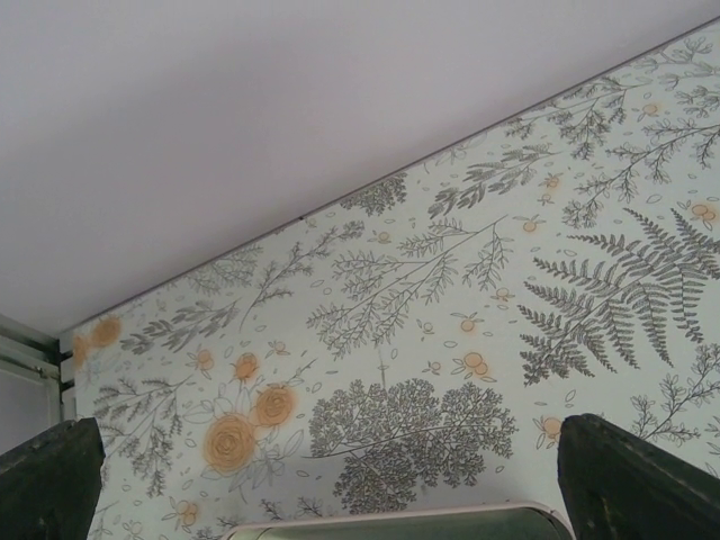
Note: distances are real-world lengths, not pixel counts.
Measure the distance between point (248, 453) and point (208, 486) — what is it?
0.113 ft

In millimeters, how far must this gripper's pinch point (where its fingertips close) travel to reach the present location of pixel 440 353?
247

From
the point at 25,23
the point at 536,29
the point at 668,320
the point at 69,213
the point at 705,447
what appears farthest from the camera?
the point at 536,29

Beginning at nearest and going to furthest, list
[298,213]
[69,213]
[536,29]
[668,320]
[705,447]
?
[705,447]
[668,320]
[69,213]
[536,29]
[298,213]

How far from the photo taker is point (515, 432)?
0.301 m

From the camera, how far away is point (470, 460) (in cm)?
29.9

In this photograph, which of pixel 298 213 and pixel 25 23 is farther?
pixel 298 213

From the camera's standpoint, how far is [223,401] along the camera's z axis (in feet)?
1.152

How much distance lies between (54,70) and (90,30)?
0.032 m

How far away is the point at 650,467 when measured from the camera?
0.072 m

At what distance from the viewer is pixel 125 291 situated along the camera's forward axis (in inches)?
16.47

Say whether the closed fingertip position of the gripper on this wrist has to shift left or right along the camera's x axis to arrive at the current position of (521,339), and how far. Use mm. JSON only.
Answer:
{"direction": "right", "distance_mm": 110}

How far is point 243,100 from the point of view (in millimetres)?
318

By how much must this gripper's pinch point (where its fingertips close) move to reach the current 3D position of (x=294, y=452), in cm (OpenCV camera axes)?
(-3.8, 8.8, 22.8)

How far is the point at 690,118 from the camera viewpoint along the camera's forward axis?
37.3cm

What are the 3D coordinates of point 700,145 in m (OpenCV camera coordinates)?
(0.239, -0.088, 0.363)

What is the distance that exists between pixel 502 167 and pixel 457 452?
21.8 centimetres

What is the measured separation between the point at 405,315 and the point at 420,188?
11.0 centimetres

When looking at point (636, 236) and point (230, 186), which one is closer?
point (636, 236)

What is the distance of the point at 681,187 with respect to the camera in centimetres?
35.1

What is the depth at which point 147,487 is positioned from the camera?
33.3 centimetres

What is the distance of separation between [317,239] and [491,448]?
0.201 meters

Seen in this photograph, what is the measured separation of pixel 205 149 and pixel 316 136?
83mm

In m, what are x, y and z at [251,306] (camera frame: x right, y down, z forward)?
(-0.087, 0.029, 0.383)

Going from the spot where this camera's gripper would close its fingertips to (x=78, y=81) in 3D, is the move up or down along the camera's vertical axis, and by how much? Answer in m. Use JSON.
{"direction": "up", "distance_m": 0.143}

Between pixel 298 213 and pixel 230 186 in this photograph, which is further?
pixel 298 213

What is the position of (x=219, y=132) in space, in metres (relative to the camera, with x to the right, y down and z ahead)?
(-0.098, -0.096, 0.330)
